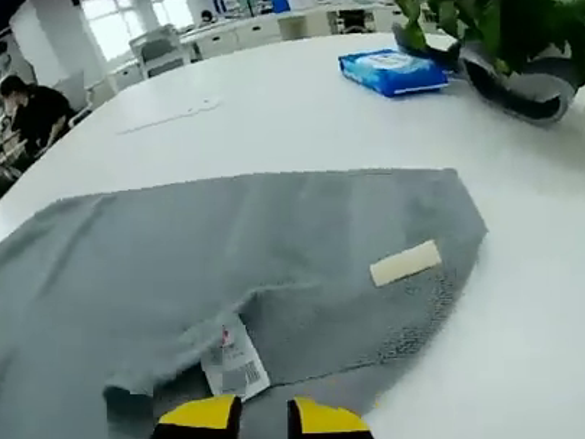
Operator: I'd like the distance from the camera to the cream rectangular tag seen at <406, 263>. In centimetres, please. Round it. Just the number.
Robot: 18
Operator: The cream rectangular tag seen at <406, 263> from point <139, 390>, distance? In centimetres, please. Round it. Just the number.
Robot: 18
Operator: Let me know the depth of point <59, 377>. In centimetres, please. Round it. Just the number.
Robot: 16
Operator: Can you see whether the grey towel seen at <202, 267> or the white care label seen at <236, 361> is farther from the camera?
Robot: grey towel
